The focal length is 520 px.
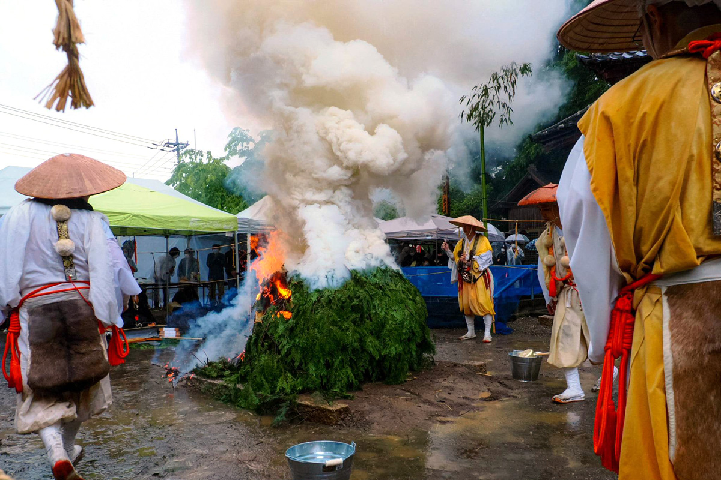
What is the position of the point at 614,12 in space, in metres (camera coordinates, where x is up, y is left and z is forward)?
(1.05, -1.17, 2.38)

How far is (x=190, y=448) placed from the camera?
13.9 ft

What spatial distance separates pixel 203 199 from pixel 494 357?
21.0 metres

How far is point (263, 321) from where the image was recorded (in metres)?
5.50

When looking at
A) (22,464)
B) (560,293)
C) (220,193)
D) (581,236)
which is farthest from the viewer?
(220,193)

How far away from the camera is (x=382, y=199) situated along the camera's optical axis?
24.9ft

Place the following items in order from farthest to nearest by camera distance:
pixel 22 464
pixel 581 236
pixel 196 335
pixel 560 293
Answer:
pixel 196 335
pixel 560 293
pixel 22 464
pixel 581 236

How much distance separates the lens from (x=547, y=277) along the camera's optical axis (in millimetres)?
5441

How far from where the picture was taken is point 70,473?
331 centimetres

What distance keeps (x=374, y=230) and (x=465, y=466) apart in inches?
129

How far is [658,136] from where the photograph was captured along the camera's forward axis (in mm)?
1724

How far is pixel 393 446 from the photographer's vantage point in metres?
4.14

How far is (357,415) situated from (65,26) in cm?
397

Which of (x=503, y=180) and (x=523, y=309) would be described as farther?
(x=503, y=180)

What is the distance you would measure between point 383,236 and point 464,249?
3193mm

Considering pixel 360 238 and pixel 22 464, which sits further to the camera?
pixel 360 238

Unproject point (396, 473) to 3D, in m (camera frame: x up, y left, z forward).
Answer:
(-1.66, -0.26, 3.65)

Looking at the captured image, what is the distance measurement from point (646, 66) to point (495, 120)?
1581cm

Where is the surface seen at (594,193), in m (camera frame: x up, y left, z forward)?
(0.16, -0.81, 1.78)

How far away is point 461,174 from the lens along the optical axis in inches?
725

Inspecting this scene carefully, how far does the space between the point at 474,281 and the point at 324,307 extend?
447 cm

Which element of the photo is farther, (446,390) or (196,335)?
(196,335)

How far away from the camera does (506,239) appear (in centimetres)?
2431
